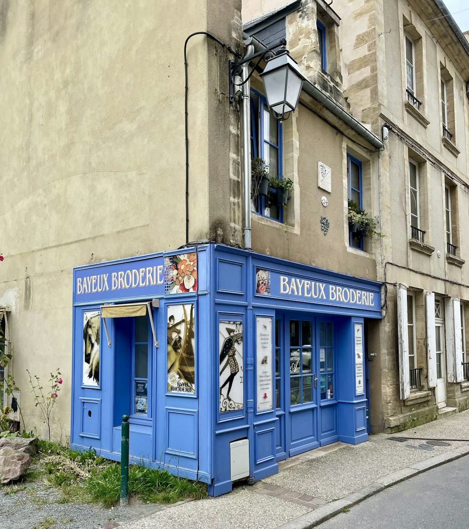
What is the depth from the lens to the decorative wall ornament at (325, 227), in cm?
795.3
